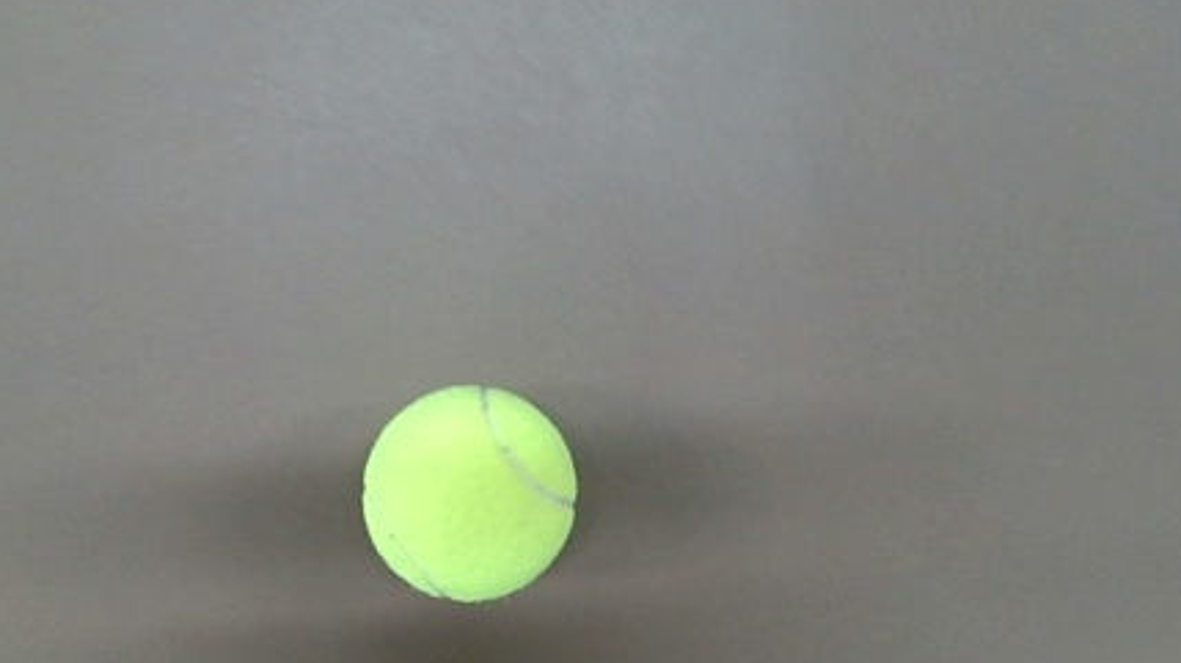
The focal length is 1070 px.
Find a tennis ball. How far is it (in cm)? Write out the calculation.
Location: (469, 480)
Endpoints: (470, 386), (470, 601)
Size in pixels = 601 - 386 = 215 px
Physical size ≈ 6.8 cm
Depth = focal length * physical size / size in pixels = 1070 * 6.8 / 215 = 33.8 cm
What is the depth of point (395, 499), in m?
0.331
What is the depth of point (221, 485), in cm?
36.5
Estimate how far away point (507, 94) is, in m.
0.351
